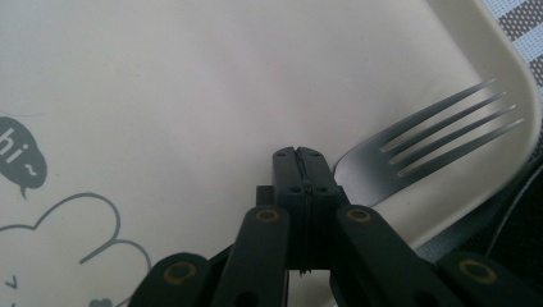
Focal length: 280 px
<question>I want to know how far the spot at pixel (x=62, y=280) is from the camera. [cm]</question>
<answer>Approximately 11.0cm</answer>
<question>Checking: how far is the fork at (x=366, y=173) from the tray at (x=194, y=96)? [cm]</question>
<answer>Approximately 7.7cm</answer>
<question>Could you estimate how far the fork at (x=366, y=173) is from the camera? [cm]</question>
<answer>Approximately 11.2cm</answer>
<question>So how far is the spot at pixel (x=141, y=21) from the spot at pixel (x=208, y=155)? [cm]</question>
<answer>Approximately 6.3cm</answer>
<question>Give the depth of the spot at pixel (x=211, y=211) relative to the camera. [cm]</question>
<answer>Approximately 11.2cm</answer>
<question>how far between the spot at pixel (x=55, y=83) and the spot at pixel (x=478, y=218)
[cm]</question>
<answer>Approximately 17.9cm</answer>
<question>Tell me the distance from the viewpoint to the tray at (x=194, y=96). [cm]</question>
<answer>Approximately 11.4cm</answer>
